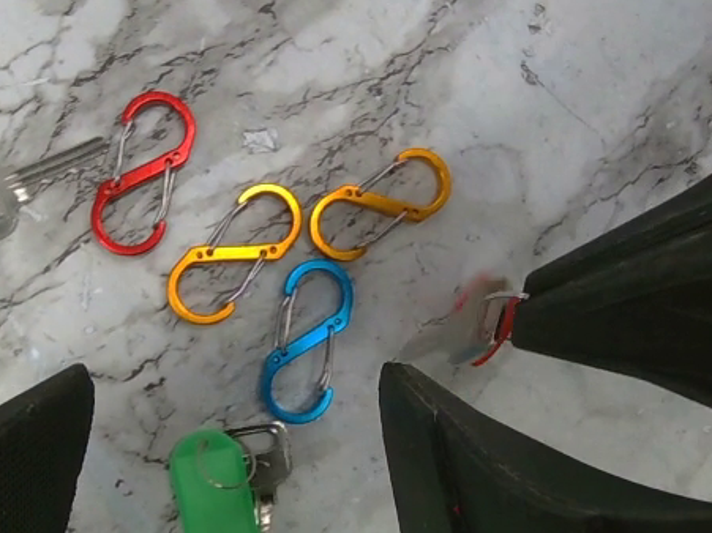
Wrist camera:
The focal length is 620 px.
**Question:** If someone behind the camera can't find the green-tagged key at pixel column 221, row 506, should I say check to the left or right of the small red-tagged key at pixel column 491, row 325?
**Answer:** Left.

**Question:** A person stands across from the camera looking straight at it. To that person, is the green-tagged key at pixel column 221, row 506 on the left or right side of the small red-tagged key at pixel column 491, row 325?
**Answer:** Right.

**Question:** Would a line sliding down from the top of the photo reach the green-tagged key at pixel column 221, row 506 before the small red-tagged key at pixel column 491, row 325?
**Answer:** No.

